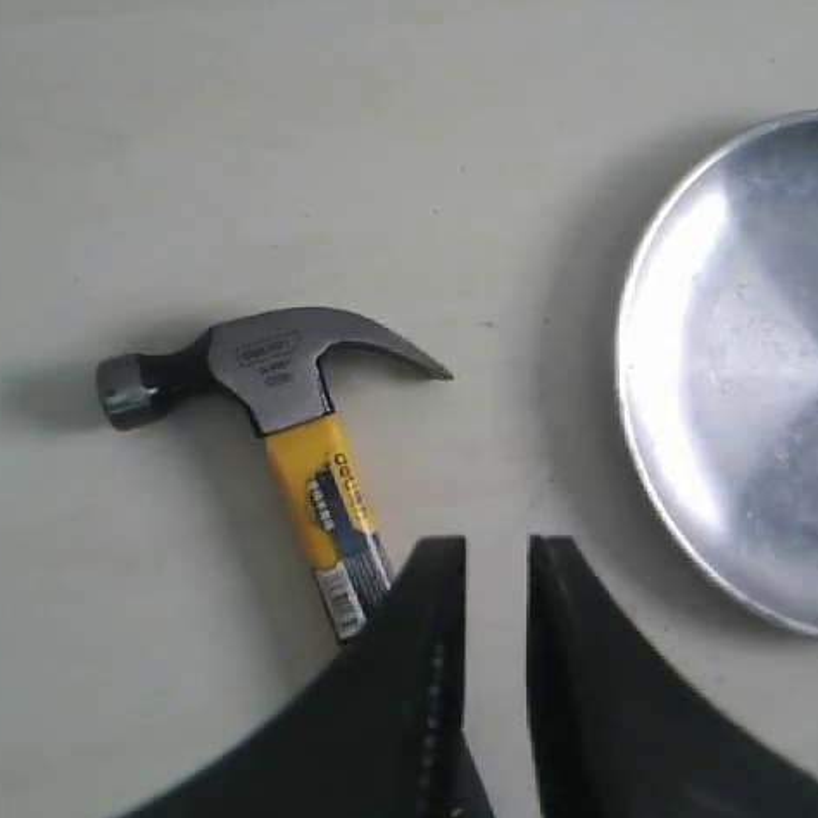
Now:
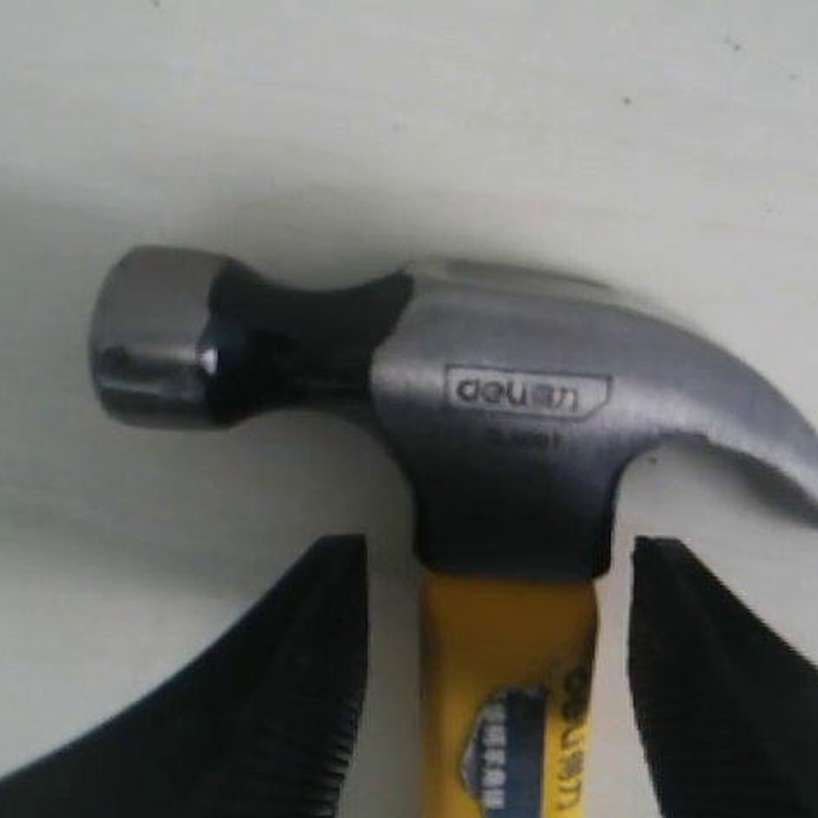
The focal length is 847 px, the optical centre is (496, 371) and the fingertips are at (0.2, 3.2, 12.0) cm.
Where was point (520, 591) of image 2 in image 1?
[301, 429]
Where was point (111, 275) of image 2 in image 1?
[97, 373]
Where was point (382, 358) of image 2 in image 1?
[210, 357]
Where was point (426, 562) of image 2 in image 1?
[260, 433]
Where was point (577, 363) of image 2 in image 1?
[281, 331]
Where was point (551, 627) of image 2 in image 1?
[320, 438]
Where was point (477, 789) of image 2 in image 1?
[320, 523]
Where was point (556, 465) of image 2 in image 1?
[292, 371]
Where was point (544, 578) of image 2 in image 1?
[308, 419]
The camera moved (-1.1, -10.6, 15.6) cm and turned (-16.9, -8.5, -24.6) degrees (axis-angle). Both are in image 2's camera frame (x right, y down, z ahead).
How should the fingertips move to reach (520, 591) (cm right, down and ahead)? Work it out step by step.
Same point in image 1: (301, 429)
Lens distortion: small
Corrected for the turn = (301, 429) rotated by (16.9, 8.5, 24.6) degrees = (470, 123)
Parallax in y = 123 - 591 = -468 px
Pixels from centre = 123 - 371 = -248 px
Depth = (focal length * move down - pixels from centre * move ahead) / parallax = (847 * (-10.6) - (-248) * 15.6) / (-468) = (-8978.2 - (-3868.8)) / (-468) = -5109.4 / (-468) = 10.9 cm
Right of the camera = (x - centre x) * depth / focal length = (520 - 496) * 10.9 / 847 = 0.3 cm
Down from the camera = (y - centre y) * depth / focal length = (591 - 371) * 10.9 / 847 = 2.8 cm
Offset = (right, down, depth) - fingertips = (0.3, 2.8, 10.9) - (0.2, 3.2, 12.0) = (0.1, -0.4, -1.1) cm
Would the fingertips close on that exact spot? yes
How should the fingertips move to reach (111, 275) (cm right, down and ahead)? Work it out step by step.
Same point in image 1: (97, 373)
Lens distortion: small
Corrected for the turn = (97, 373) rotated by (16.9, 8.5, 24.6) degrees = (305, -16)
Parallax in y = -16 - 275 = -291 px
Pixels from centre = -16 - 371 = -387 px
Depth = (focal length * move down - pixels from centre * move ahead) / parallax = (847 * (-10.6) - (-387) * 15.6) / (-291) = (-8978.2 - (-6037.2)) / (-291) = -2941 / (-291) = 10.1 cm
Right of the camera = (x - centre x) * depth / focal length = (111 - 496) * 10.1 / 847 = -4.6 cm
Down from the camera = (y - centre y) * depth / focal length = (275 - 371) * 10.1 / 847 = -1.1 cm
Offset = (right, down, depth) - fingertips = (-4.6, -1.1, 10.1) - (0.2, 3.2, 12.0) = (-4.8, -4.3, -1.9) cm
Would the fingertips close on that exact spot? no
